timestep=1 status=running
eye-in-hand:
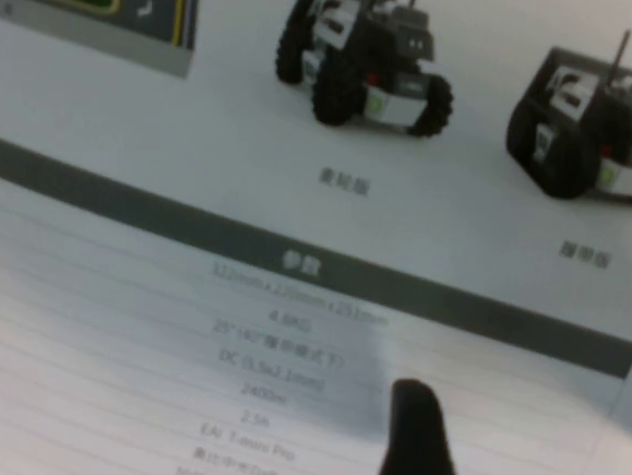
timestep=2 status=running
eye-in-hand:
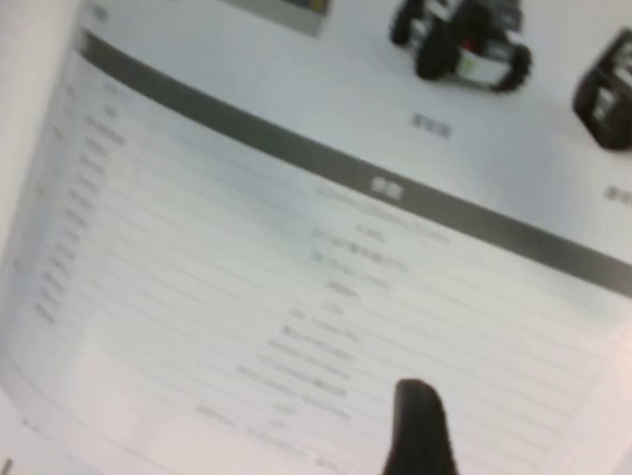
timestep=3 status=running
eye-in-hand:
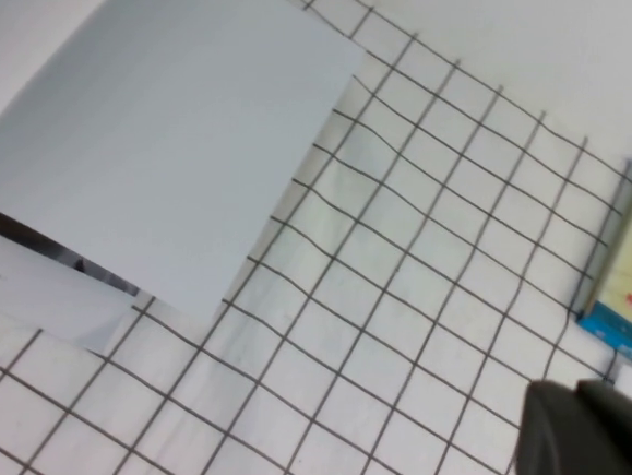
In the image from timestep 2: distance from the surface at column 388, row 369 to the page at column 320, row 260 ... 3.3 cm
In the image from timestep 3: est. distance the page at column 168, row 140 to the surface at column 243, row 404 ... 20.0 cm
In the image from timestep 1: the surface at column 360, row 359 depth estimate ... 12.8 cm
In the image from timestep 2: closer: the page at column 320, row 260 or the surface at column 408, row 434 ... the surface at column 408, row 434
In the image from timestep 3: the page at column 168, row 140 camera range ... 49.2 cm
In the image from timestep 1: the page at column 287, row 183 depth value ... 12.4 cm
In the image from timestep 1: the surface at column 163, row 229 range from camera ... 12.7 cm
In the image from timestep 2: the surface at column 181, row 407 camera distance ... 18.9 cm
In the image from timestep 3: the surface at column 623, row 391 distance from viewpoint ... 51.6 cm
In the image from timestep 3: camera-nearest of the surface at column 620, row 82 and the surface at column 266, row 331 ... the surface at column 266, row 331
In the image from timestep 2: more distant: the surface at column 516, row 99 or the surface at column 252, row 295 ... the surface at column 252, row 295
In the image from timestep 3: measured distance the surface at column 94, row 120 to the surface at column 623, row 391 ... 44.8 cm
